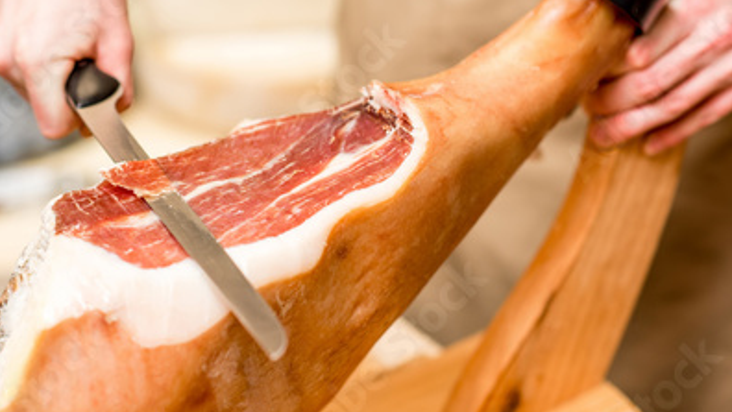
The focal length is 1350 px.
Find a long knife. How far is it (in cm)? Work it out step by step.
Pixel: (172, 207)
Endpoints: (73, 71), (280, 355)
Apparent size = sqrt((280 - 73)**2 + (355 - 71)**2) = 351 px
Real size ~ 24.0 cm
Distance = focal length * real size / apparent size = 1350 * 24.0 / 351 = 92.3 cm
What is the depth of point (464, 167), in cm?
100.9
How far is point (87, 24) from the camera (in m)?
1.158
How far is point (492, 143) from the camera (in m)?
1.026
